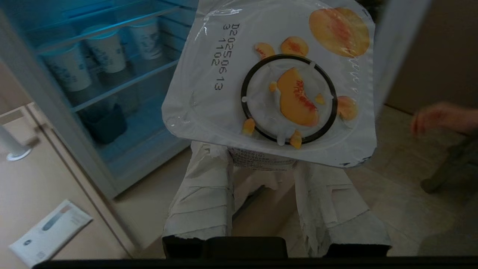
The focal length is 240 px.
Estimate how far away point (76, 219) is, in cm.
51.1
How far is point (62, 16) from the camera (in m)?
0.496
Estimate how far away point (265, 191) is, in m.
1.113
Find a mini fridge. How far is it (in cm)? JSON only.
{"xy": [90, 50], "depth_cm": 53.3}
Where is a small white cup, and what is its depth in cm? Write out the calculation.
Location: (103, 43)
Endpoints: (95, 57), (121, 49)
Span in the image = √((121 - 95)² + (57 - 49)²) = 27 px
Actual span ≈ 6.0 cm
Distance = focal length × actual span / span in the image = 240 × 6.0 / 27 = 53.3 cm
